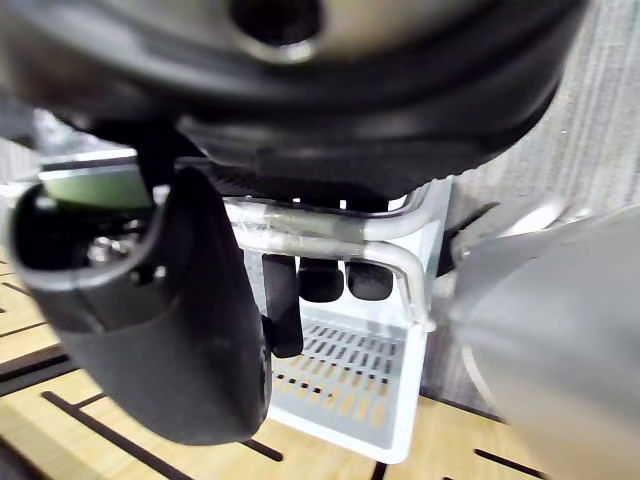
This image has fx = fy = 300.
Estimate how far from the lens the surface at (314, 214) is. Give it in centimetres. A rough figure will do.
10 cm
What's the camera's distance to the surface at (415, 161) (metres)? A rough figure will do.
0.06 m
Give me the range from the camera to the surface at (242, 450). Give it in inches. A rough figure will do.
16 in
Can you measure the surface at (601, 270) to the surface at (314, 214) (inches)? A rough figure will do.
7 in
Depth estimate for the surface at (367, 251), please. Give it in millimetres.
103 mm
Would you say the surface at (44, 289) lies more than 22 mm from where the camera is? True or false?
true
